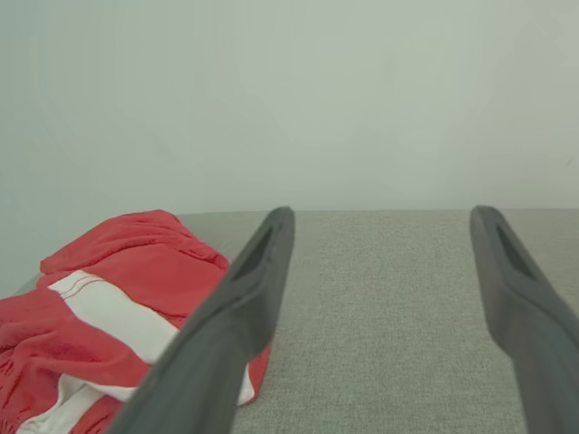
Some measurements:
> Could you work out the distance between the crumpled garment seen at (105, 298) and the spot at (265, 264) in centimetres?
around 24.9 cm
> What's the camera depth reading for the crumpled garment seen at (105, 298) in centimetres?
around 30.6 cm
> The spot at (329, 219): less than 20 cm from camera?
no
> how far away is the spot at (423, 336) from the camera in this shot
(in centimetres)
around 27.7 cm
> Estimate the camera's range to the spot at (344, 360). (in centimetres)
around 27.2 cm
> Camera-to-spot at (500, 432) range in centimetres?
around 21.2 cm
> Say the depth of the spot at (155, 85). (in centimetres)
around 62.2 cm
